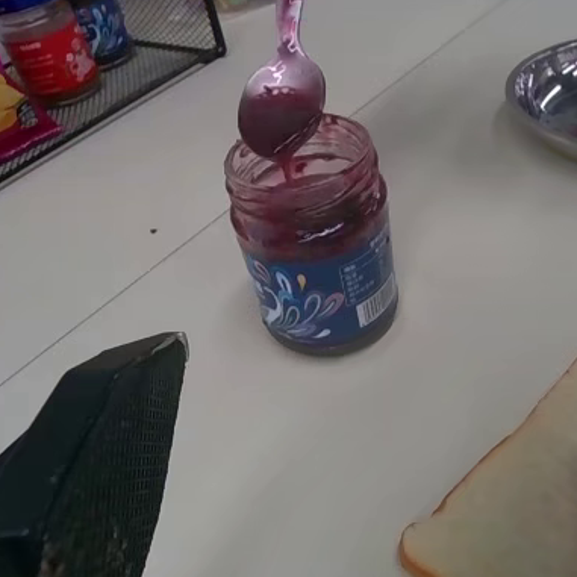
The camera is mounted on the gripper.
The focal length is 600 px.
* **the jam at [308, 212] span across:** 5.2 cm
